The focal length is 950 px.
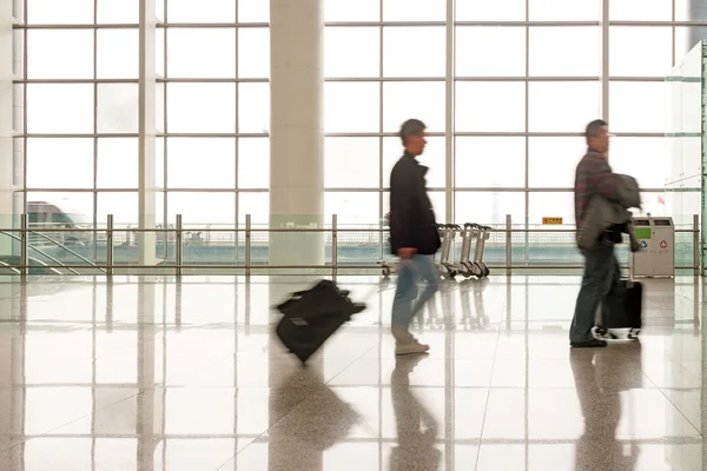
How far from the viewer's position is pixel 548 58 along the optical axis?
2400 centimetres

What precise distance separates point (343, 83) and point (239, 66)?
2757 mm

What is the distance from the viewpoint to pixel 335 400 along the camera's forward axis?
5113mm

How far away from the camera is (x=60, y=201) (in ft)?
82.5

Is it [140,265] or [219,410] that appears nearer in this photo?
[219,410]

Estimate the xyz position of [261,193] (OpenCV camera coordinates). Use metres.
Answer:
(-2.40, -1.09, 24.59)

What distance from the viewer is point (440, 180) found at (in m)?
24.3

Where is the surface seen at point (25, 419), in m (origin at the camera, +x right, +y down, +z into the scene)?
(-1.56, 0.88, 4.52)

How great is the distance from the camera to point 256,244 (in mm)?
20625

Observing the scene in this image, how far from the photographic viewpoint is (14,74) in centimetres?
2519

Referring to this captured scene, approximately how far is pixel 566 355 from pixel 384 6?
1859cm

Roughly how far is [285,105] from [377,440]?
19494 mm

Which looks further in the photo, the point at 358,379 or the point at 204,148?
the point at 204,148

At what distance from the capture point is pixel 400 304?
275 inches

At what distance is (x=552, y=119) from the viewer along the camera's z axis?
2400 centimetres

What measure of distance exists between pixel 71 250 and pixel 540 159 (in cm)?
1162

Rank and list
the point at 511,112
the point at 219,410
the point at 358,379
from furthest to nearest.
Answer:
1. the point at 511,112
2. the point at 358,379
3. the point at 219,410

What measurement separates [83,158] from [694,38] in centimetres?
1598

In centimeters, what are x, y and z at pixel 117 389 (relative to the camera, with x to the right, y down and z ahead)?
(-135, 88, 541)

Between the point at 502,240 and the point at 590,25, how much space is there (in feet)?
22.4

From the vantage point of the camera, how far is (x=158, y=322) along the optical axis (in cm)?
950

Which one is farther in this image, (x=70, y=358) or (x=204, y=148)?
(x=204, y=148)

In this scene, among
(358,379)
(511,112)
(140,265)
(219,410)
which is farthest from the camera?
(511,112)
